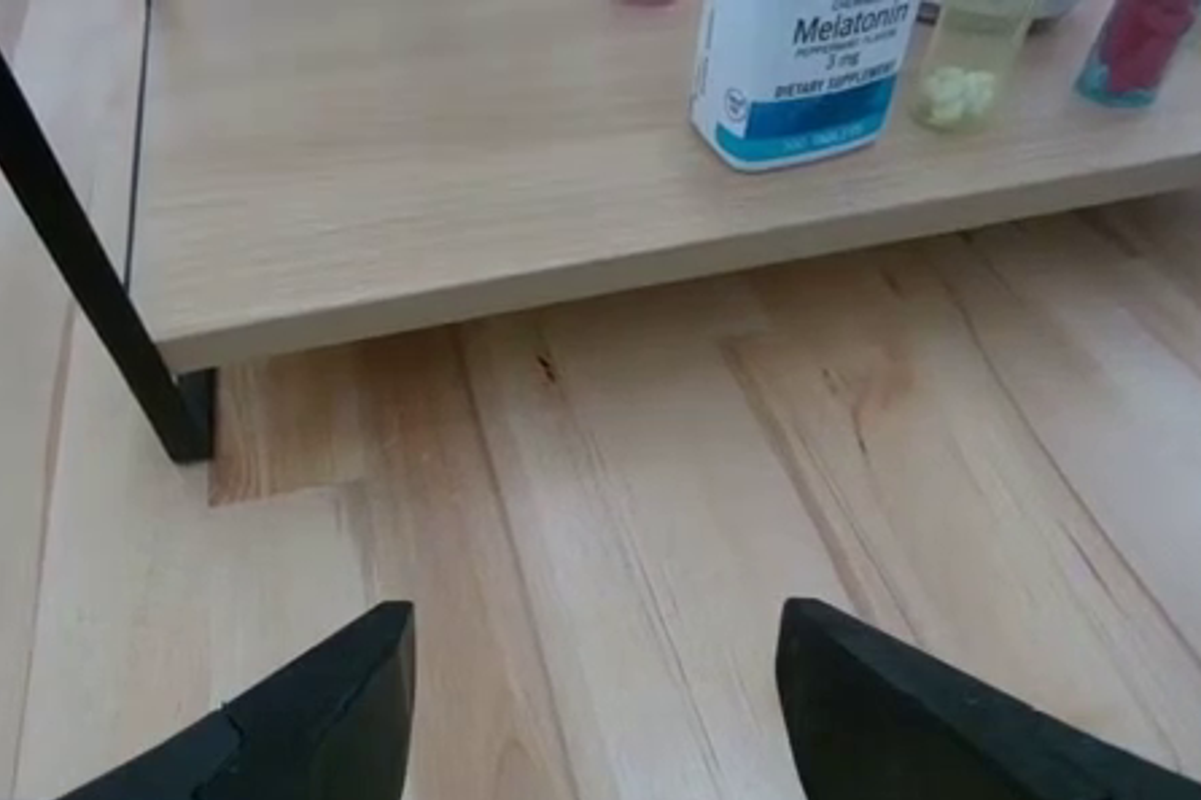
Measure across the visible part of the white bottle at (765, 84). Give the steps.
True size ≈ 5.1 cm
Endpoints: (696, 84), (892, 84)
Apparent size = 892 - 696 = 196 px
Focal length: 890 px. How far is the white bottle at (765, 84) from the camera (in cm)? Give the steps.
Distance from the camera = focal length × true size / apparent size = 890 × 5.1 / 196 = 23.2 cm
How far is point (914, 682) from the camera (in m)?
0.081
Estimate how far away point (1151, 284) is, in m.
0.282
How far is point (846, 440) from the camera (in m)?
0.248
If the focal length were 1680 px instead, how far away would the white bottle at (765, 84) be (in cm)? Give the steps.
Distance from the camera = focal length × true size / apparent size = 1680 × 5.1 / 196 = 43.7 cm
